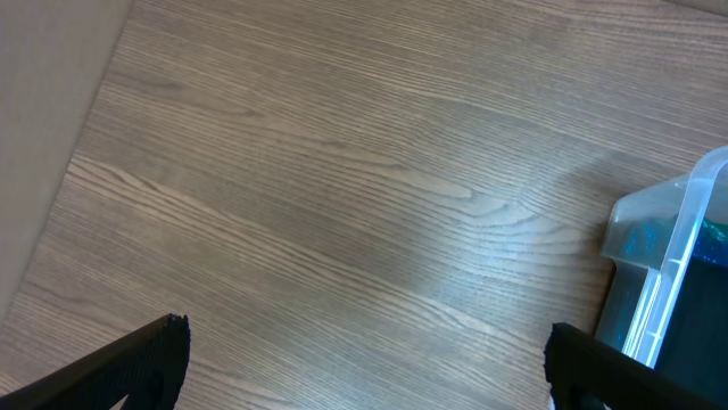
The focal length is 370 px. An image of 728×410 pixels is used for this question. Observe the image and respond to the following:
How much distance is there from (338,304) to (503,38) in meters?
0.34

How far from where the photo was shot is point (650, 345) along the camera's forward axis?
24.0 centimetres

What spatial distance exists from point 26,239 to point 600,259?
0.68m

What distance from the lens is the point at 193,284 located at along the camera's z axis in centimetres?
43.1

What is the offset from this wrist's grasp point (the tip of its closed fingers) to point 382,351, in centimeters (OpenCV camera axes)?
(1.9, 12.1, 29.9)

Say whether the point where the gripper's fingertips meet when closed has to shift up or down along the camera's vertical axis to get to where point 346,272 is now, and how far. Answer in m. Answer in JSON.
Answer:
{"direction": "down", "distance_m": 0.039}

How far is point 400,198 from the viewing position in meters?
0.41

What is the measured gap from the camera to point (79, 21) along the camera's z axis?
484mm

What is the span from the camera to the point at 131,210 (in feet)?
1.48

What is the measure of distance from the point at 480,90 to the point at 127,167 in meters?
0.43

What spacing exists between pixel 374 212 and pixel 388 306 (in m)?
0.10

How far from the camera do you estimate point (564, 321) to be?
371 millimetres

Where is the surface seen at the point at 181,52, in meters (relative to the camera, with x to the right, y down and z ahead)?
(-0.231, -0.192, 0.459)

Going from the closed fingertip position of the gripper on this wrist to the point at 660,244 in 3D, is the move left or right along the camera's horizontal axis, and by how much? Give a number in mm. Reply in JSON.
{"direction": "right", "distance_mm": 217}

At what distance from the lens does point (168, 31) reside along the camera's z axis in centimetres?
46.4

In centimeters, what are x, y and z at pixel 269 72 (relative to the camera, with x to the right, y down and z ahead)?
(-11.6, -16.0, 43.9)

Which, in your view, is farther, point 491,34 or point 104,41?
point 104,41

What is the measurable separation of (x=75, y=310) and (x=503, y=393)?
1.667 ft

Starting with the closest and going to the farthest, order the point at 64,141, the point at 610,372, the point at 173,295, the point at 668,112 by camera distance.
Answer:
the point at 610,372 → the point at 668,112 → the point at 173,295 → the point at 64,141

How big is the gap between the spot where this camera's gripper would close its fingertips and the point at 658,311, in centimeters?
24.3

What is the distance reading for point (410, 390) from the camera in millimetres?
387

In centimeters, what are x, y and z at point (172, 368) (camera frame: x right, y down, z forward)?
(-4.7, 3.9, 8.8)

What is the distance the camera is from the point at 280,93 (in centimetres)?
43.5

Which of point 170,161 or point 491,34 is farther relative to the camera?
point 170,161

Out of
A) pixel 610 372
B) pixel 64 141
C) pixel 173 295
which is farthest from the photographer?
pixel 64 141

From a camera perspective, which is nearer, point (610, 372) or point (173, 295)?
point (610, 372)

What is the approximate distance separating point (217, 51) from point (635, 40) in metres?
0.47
